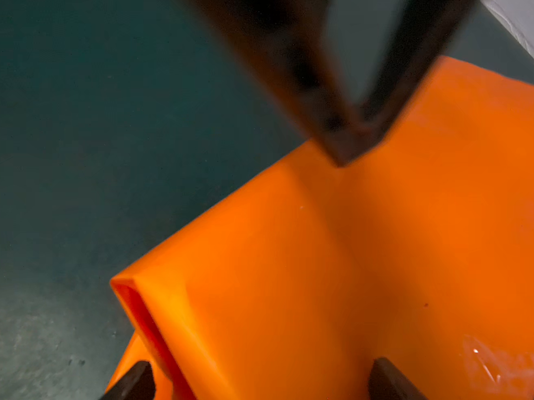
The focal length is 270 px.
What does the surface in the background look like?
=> It is a dark, greenish-grey surface with some pale specks and scuffs at the lower left.
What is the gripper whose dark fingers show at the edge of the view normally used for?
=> It is normally used for grasping and holding objects.
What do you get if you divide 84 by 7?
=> Dividing 84 by 7 gives 12.
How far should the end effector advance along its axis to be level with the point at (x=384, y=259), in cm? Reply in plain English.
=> Approx. 3.9 centimetres.
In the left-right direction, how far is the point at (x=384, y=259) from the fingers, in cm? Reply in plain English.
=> 5.8 centimetres right.
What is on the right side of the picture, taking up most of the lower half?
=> A smooth, bright folded orange sheet or pouch
